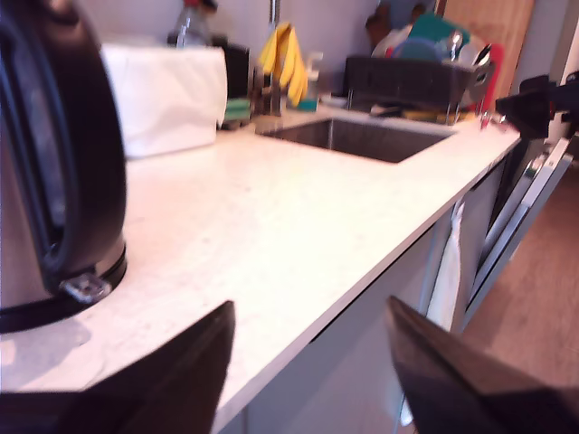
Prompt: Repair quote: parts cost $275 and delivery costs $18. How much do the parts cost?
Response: The parts cost $275.

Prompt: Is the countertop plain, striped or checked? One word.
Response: Plain

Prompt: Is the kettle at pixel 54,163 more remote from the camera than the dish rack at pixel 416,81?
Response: No.

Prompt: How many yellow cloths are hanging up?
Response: There is one yellow cloth hanging up.

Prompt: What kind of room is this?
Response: A kitchen

